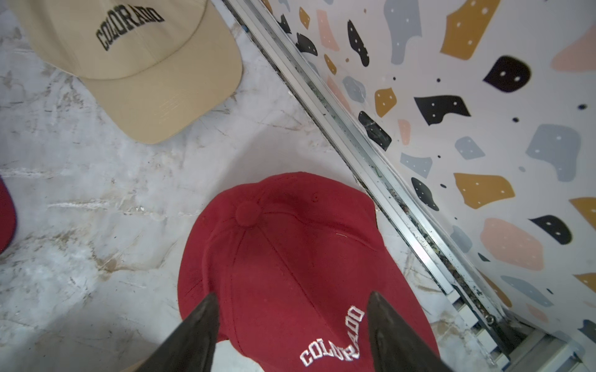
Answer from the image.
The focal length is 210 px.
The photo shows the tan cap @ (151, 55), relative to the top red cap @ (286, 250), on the left.
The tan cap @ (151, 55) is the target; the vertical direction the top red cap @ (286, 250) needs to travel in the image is up.
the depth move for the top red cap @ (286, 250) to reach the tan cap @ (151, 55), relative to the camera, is farther
